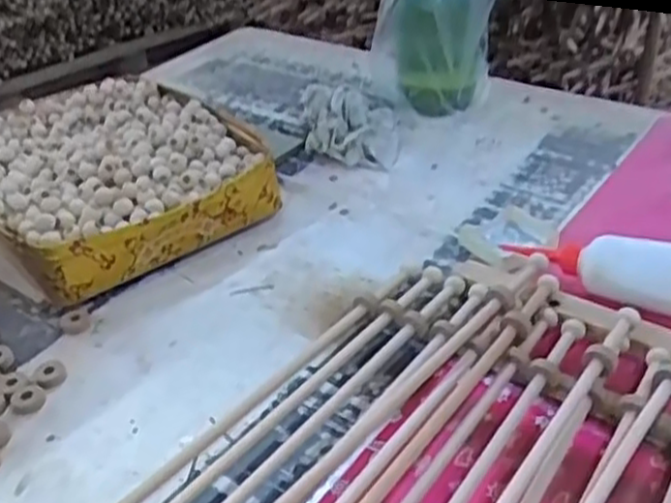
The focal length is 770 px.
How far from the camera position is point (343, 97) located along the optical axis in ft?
3.134

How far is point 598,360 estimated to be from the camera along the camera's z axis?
0.568 m

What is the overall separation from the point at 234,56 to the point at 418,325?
30.45 inches

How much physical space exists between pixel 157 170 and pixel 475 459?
441 mm

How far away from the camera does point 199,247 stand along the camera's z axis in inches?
31.08

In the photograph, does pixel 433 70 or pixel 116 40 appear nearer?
pixel 433 70

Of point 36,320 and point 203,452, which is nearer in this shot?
point 203,452

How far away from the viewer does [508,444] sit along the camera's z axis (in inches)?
21.73

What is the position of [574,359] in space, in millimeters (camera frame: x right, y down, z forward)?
(192, 87, 616)

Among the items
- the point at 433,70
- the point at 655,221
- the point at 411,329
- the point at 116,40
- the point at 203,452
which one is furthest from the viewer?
the point at 116,40

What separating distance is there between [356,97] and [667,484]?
59.4 cm

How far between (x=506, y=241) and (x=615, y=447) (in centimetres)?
27.8

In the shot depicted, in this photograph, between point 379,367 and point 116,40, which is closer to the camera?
point 379,367

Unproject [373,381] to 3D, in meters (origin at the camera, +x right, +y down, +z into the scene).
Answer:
(0.031, 0.105, 0.622)

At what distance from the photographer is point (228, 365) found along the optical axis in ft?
2.126

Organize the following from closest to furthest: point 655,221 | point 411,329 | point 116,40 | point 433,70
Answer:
point 411,329, point 655,221, point 433,70, point 116,40

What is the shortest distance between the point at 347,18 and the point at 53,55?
1.392m

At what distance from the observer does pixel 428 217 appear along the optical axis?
839 mm

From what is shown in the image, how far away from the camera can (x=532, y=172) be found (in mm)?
881

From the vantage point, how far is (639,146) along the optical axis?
0.925 metres

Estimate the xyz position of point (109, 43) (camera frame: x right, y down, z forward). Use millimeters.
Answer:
(-808, -748, 2766)

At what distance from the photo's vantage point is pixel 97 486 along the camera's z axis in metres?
0.558

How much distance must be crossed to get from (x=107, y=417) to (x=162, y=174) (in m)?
0.276
